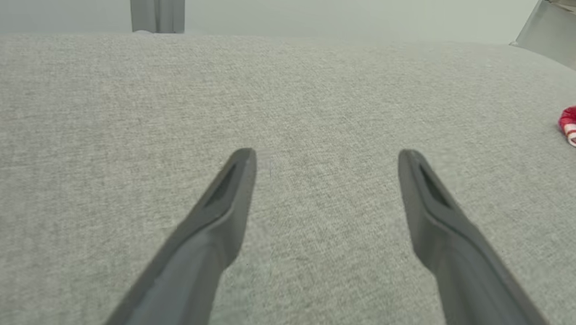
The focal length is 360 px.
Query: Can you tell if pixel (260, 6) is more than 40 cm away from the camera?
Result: Yep
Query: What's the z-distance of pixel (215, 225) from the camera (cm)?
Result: It's 8.0 cm away.
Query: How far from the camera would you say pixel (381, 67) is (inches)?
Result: Maybe 11.4 in.
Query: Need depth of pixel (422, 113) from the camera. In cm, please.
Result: Maybe 23.3 cm.
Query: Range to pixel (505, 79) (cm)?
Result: Roughly 33.2 cm from the viewpoint.
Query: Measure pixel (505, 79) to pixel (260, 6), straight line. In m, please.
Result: ~0.411 m
